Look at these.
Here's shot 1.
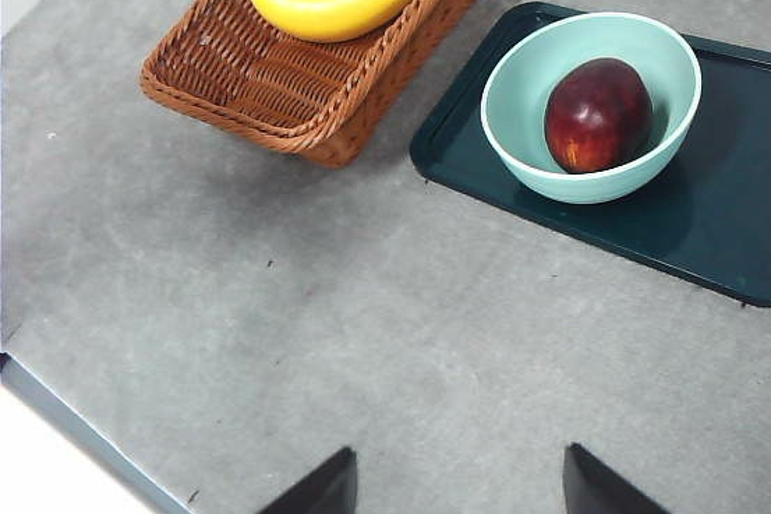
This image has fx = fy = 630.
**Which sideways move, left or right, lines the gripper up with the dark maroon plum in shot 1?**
Right

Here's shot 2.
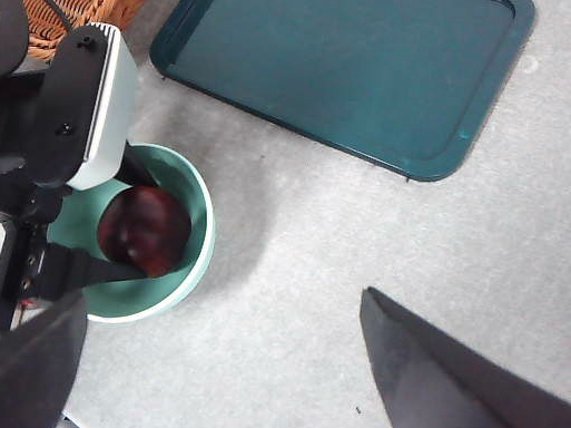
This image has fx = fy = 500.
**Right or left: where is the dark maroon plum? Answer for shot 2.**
Left

